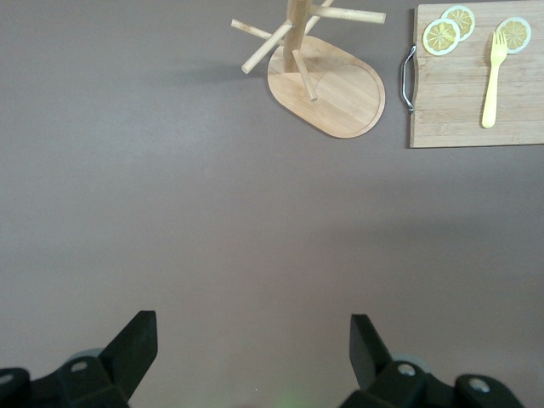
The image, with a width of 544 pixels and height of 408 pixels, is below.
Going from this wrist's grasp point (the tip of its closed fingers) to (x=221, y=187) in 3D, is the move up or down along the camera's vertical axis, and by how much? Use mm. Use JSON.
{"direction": "up", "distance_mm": 100}

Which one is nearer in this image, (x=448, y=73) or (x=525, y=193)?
(x=448, y=73)

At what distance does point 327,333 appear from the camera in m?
0.663

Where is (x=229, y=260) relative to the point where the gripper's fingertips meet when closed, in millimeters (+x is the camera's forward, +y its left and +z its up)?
(474, 78, -40)

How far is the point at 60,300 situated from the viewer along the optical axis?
651 millimetres

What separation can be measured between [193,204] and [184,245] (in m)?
0.082

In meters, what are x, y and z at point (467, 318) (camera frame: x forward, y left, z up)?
(0.657, -0.389, -0.223)

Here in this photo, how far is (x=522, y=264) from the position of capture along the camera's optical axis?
64.0 centimetres

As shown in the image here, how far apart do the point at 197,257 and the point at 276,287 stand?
0.164m

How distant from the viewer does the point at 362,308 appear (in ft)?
2.146

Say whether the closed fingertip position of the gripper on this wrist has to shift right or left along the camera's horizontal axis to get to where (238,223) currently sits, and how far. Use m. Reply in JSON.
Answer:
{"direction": "left", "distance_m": 0.058}

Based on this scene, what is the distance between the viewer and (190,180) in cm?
61.3

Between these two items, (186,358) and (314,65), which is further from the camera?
(186,358)

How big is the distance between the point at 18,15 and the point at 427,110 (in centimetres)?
73.2

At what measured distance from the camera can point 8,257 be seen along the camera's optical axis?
0.636 m

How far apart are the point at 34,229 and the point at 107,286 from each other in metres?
0.176

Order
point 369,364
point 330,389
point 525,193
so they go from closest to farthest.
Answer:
point 369,364 → point 525,193 → point 330,389

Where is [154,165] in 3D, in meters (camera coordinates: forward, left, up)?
(0.609, 0.223, 0.078)

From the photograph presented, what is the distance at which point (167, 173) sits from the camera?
611 mm

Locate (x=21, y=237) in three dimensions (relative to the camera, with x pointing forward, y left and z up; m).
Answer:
(0.630, 0.488, -0.058)

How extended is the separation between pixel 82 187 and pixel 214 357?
0.423 meters

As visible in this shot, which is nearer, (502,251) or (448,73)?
(448,73)

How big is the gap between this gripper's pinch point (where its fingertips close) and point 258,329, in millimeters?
530

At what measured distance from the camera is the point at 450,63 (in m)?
0.570

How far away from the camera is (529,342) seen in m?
0.666

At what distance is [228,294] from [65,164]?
1.288ft

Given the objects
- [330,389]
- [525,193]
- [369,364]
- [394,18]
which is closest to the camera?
[369,364]
